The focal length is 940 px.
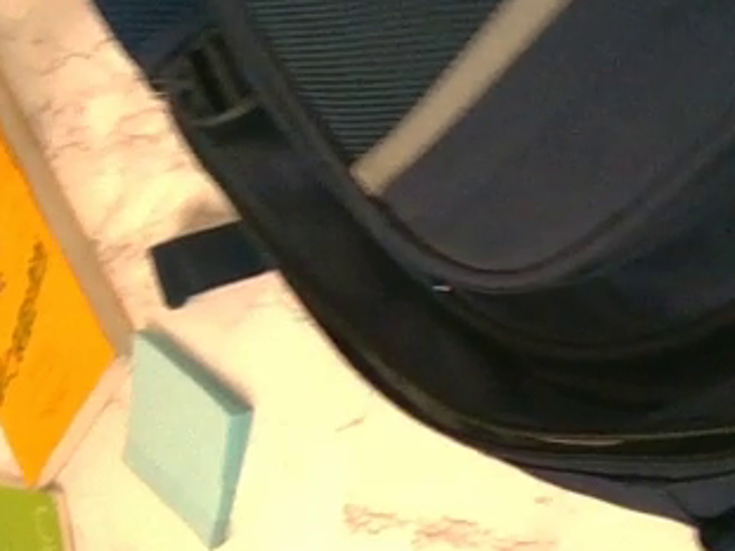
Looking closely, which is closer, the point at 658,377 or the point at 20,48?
the point at 658,377

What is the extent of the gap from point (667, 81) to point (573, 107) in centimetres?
2.2

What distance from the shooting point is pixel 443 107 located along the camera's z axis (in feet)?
0.750

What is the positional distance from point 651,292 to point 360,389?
15.6 cm

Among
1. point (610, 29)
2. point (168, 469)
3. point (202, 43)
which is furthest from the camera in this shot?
point (168, 469)

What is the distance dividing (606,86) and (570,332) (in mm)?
64

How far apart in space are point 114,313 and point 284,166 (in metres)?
0.191

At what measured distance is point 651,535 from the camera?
0.889 feet

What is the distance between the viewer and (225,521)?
16.43 inches

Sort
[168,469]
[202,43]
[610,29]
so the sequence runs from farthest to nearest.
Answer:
[168,469]
[202,43]
[610,29]

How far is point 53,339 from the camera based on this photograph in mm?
482

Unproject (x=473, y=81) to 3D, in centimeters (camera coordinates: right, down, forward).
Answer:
(2.5, -4.5, 22.1)

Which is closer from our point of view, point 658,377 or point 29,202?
point 658,377

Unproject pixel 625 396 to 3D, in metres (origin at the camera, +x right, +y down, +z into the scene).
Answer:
(0.063, 0.029, 0.223)

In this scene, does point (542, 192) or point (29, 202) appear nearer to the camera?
point (542, 192)

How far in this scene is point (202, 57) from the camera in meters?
0.315

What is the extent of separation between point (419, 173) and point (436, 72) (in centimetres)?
2.5

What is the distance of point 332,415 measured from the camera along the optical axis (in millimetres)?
364

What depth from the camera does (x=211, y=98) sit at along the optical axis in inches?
12.31

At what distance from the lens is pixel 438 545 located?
0.331 meters

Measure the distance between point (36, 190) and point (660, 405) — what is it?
0.360m

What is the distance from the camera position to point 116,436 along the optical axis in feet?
1.568

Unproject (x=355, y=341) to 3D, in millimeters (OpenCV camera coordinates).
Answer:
(-3, 19, 266)
